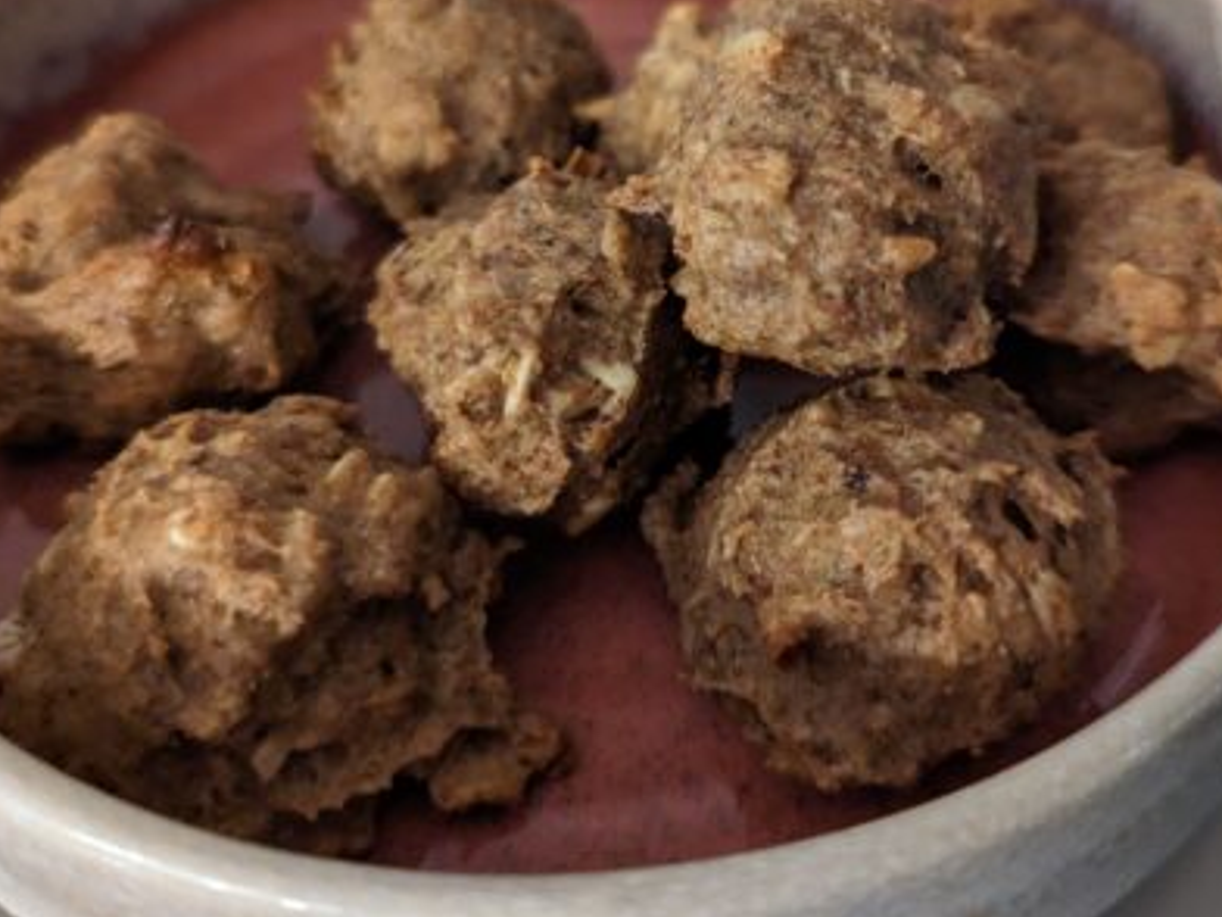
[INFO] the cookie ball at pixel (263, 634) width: 0.047m
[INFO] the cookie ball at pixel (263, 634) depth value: 0.226m
